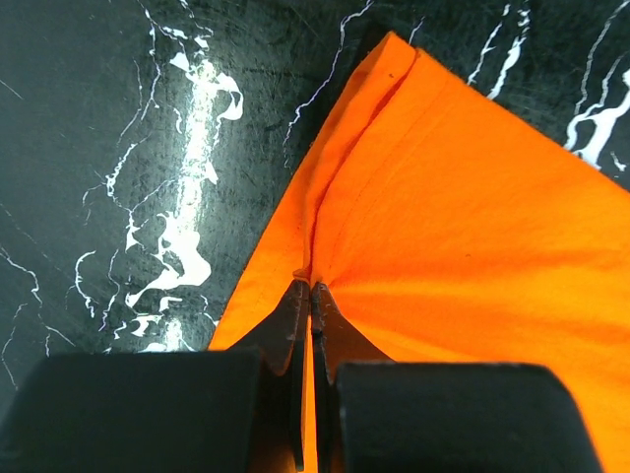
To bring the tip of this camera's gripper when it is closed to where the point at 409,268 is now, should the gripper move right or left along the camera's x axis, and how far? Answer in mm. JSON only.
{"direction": "right", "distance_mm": 42}

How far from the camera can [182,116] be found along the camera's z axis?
0.491 feet

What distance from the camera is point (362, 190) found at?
15.6 cm

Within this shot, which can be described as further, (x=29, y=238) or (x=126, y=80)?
(x=29, y=238)

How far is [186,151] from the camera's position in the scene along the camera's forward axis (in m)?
0.156

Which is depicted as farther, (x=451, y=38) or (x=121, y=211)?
(x=121, y=211)

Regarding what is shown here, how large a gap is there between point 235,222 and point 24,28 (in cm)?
10.1

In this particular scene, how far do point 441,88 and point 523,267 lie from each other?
0.283 feet

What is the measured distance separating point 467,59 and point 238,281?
13.7 centimetres

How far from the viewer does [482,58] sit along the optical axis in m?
0.144

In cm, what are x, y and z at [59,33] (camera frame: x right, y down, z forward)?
(-9.1, -7.3, 13.4)

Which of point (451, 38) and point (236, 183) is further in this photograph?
point (236, 183)

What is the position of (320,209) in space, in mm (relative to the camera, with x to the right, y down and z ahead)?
(2, -12, 154)

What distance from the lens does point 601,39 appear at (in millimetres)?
143

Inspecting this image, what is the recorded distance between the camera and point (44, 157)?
0.508ft

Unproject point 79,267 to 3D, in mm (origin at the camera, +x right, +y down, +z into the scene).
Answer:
(-112, 13, 180)

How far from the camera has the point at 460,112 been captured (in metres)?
0.148

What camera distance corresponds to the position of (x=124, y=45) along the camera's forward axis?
0.450ft

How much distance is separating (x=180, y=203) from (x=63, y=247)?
6.1 cm

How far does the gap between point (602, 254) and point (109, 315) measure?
0.238m

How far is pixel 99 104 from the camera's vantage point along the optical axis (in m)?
0.146

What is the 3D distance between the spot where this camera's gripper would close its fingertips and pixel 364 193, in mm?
44

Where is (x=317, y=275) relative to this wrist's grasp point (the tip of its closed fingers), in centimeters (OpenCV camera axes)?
(0.2, -0.5, 0.7)

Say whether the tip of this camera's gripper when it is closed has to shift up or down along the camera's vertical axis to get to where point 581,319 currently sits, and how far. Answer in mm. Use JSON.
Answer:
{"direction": "down", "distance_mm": 20}

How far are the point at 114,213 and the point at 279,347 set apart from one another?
0.403ft
